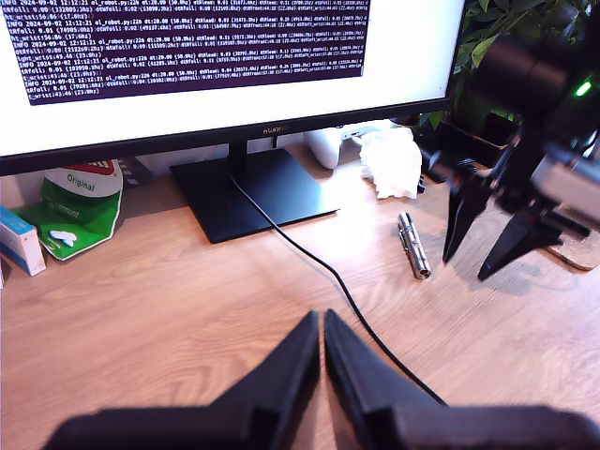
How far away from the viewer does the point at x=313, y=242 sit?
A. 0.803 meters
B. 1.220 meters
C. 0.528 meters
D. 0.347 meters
C
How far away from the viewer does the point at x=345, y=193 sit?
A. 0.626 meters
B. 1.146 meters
A
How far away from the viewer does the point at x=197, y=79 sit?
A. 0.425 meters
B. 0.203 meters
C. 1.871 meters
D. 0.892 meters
A
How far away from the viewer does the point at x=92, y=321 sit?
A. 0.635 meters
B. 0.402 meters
B
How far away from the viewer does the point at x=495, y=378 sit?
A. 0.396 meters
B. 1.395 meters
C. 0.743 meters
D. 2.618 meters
A
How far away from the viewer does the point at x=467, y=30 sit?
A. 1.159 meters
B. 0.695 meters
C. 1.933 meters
B
